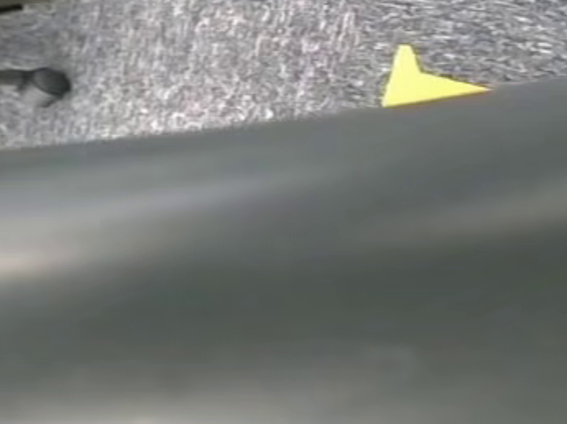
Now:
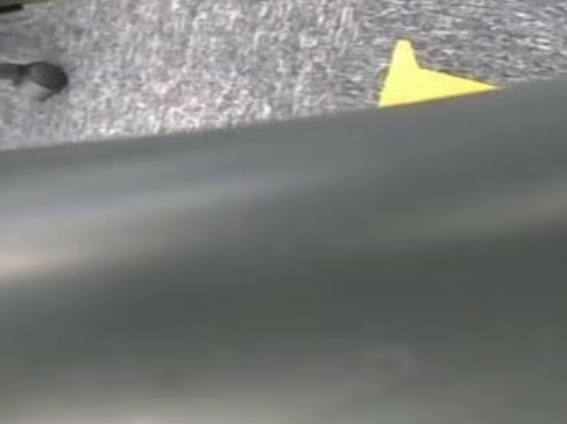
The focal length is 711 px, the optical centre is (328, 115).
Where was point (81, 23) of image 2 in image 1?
[84, 30]
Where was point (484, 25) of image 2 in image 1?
[484, 30]
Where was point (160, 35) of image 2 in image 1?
[162, 40]
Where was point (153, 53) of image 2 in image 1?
[156, 59]
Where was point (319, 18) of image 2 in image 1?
[321, 23]
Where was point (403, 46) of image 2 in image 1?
[404, 51]
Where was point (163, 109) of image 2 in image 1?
[166, 114]
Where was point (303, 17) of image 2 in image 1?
[304, 22]
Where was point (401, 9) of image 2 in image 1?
[403, 13]
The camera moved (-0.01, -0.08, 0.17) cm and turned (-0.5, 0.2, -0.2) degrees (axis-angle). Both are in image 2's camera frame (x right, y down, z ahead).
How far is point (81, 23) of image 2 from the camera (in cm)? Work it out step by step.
In image 1: (84, 30)
Lens distortion: small
With the camera's turn undone = (84, 30) rotated by (0.5, -0.2, 0.2) degrees = (81, 23)
Parallax in x = 81 - 81 = 0 px, too small to triangulate
Depth by eye ≈ 45.7 cm
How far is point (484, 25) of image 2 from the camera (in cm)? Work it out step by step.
In image 1: (484, 30)
Lens distortion: small
With the camera's turn undone = (484, 30) rotated by (0.5, -0.2, 0.2) degrees = (482, 24)
Parallax in x = 482 - 484 = -2 px, too small to triangulate
Depth by eye ≈ 46.9 cm
